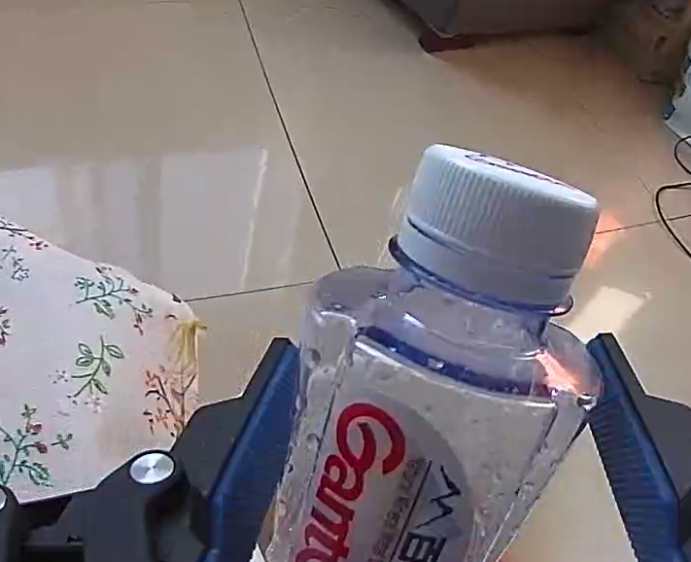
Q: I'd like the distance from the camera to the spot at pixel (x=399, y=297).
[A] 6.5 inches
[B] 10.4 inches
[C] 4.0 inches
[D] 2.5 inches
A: C
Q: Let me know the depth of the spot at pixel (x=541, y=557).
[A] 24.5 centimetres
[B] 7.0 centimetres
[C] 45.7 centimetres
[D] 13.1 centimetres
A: C
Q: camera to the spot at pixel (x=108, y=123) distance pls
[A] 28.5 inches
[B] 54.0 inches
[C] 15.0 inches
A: A
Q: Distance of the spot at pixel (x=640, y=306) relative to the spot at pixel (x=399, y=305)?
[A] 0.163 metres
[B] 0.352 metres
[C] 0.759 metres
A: C
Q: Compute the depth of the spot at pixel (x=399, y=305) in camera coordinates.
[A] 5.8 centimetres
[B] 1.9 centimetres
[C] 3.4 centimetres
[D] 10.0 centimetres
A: D
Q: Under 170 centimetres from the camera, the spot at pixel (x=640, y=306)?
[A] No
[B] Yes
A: B
